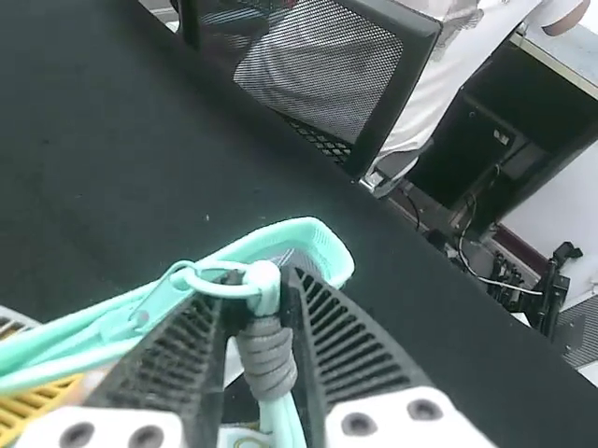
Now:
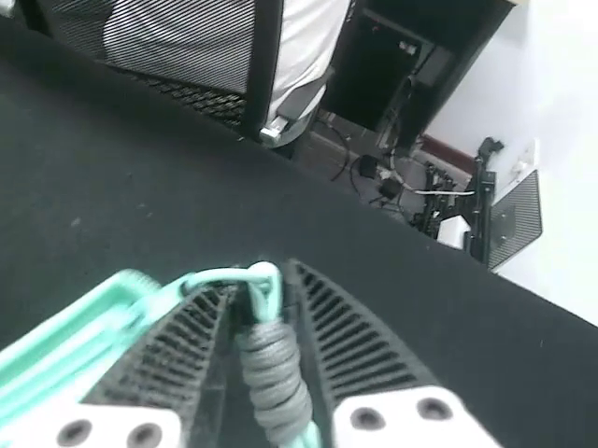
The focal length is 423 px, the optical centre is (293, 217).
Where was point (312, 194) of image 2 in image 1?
[409, 247]
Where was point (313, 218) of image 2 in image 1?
[407, 269]
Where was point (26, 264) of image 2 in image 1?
[165, 241]
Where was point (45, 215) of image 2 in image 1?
[185, 205]
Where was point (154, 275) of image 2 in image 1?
hidden
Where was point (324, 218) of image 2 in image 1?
[418, 272]
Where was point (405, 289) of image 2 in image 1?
[486, 360]
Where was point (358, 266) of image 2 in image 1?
[444, 325]
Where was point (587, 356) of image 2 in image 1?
out of view
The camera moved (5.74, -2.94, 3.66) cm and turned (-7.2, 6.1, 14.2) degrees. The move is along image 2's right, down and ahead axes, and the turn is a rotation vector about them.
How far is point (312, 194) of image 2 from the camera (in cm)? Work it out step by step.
In image 1: (409, 247)
Lens distortion: small
With the camera's turn undone = (409, 247) rotated by (7.2, -6.1, -14.2) degrees = (360, 171)
Parallax in x = 360 - 312 = 48 px
Pixels from centre = 360 - 293 = 67 px
Depth = (focal length * move right - pixels from centre * move ahead) / parallax = (423 * 5.74 - 67 * 3.66) / 48 = (2428.02 - 245.22) / 48 = 2182.8 / 48 = 45.5 cm
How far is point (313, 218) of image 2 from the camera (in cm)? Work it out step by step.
In image 1: (407, 269)
Lens distortion: small
With the camera's turn undone = (407, 269) rotated by (7.2, -6.1, -14.2) degrees = (362, 192)
Parallax in x = 362 - 313 = 49 px
Pixels from centre = 362 - 293 = 69 px
Depth = (focal length * move right - pixels from centre * move ahead) / parallax = (423 * 5.74 - 69 * 3.66) / 49 = (2428.02 - 252.54) / 49 = 2175.48 / 49 = 44.4 cm
